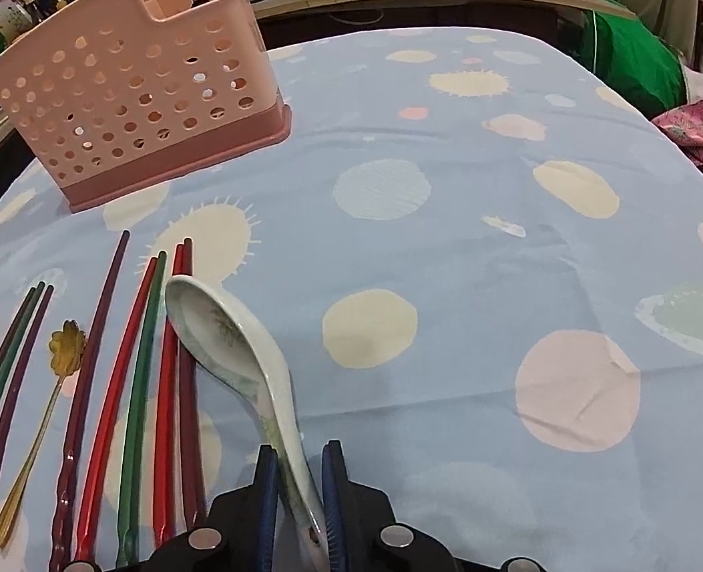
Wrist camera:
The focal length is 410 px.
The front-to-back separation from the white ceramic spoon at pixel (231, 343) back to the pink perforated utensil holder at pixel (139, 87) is 2.7 inches.
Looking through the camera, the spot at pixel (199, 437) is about 5.2 inches away.
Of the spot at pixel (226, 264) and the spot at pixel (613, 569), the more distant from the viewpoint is the spot at pixel (226, 264).
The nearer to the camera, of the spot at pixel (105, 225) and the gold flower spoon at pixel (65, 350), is the gold flower spoon at pixel (65, 350).
